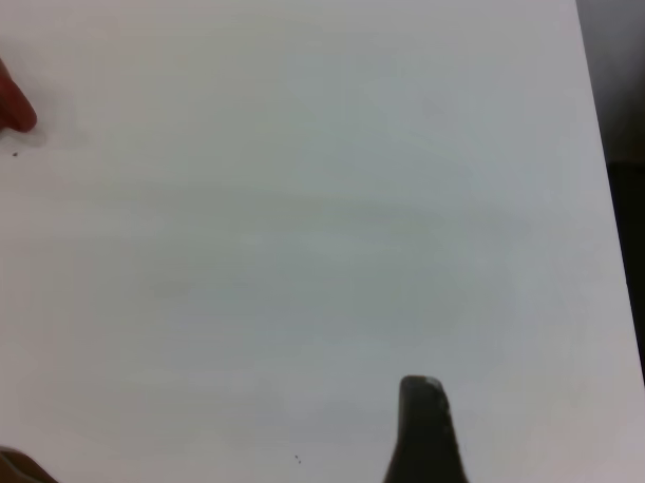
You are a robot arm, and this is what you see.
Question: If I'm looking through this camera, how far away is the spot at (360, 10)? Round it. Spell it out.
Answer: sixty-five centimetres

Question: please estimate depth for the spot at (314, 379)
Round it. Spell it out.
Answer: forty-seven centimetres

Question: Need the farther of the spot at (315, 351) and the spot at (431, 15) from the camera.
Answer: the spot at (431, 15)

Question: depth of the spot at (6, 77)
Round it. Spell it out.
Answer: fifty-two centimetres

